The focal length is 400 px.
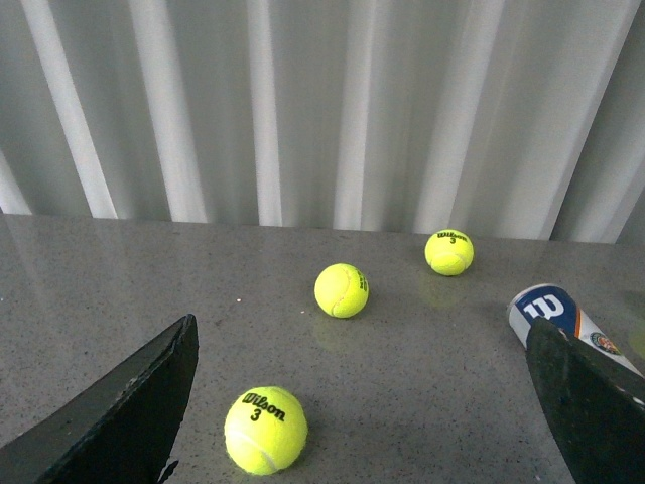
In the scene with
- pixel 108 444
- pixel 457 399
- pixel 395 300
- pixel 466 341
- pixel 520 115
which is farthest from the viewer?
pixel 520 115

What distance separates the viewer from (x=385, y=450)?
0.36m

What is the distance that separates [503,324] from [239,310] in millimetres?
342

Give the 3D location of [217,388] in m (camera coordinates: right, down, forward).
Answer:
(-0.107, 0.143, 0.408)

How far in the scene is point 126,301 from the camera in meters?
0.52

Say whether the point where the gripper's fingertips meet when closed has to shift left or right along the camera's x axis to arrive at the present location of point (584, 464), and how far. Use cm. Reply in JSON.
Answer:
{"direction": "right", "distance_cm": 4.4}

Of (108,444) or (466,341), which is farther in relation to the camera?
(466,341)

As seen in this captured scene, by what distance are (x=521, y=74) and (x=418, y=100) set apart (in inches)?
5.95

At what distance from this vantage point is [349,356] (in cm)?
45.6

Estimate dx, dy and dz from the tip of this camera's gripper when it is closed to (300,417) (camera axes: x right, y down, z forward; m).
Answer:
(-0.027, 0.120, 0.231)

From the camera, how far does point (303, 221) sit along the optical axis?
28.63 inches

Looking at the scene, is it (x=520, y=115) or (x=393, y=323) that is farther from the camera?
(x=520, y=115)

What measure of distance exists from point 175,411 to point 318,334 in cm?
40.3

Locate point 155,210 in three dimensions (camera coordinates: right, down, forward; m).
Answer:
(-0.306, -0.069, 0.737)

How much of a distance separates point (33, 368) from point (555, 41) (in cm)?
76.6

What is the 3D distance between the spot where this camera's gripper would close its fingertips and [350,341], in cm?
38.6

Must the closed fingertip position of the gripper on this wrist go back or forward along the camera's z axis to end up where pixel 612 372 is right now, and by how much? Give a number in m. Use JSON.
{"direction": "back", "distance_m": 0.025}

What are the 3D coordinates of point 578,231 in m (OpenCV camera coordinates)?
(0.465, -0.030, 0.722)

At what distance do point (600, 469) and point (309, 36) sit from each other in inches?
23.33

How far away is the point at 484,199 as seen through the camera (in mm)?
694

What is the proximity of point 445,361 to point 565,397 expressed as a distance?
39.6cm

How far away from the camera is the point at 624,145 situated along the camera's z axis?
24.69 inches

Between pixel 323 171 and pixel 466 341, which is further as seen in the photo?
pixel 323 171

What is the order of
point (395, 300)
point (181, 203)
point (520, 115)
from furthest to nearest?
point (181, 203) > point (520, 115) > point (395, 300)

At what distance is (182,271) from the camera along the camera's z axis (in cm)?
58.0

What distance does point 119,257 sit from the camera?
1.975ft

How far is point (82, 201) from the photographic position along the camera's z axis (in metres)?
0.72
